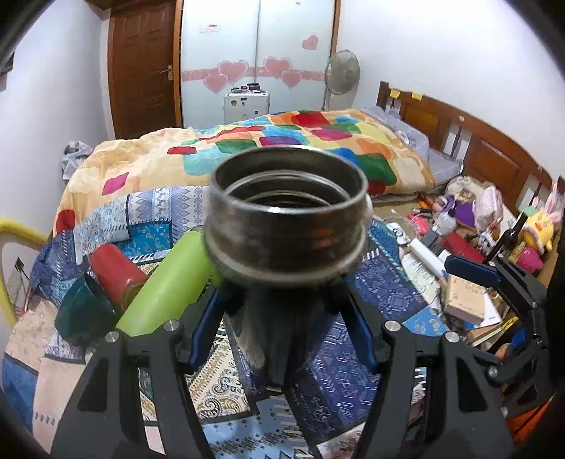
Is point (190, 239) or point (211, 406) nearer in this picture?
point (211, 406)

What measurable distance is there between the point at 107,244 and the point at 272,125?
0.84 metres

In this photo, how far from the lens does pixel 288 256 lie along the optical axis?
0.06 meters

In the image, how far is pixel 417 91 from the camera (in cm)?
104.8

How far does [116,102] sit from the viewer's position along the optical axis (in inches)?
64.93

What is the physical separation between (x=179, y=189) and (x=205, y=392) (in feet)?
1.41

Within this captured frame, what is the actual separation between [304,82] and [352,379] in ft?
7.62

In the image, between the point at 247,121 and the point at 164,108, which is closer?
the point at 247,121

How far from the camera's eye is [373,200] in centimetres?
80.4

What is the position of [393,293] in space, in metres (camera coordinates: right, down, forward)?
(0.157, 0.094, 0.271)

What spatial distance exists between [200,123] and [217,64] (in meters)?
0.60

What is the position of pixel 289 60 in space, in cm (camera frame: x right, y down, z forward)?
(6.1, -161.6, 163.8)

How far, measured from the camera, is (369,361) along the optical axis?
0.203ft

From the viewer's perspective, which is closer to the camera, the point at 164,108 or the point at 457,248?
the point at 457,248

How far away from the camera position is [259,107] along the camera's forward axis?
153.0 cm

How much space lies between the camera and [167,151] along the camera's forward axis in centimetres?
56.8

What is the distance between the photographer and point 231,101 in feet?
4.81

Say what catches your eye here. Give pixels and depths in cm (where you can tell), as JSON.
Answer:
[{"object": "teal cup", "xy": [81, 314]}, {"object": "green bottle", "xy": [166, 286], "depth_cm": 19.9}, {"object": "red cup", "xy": [117, 272], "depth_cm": 20.5}]
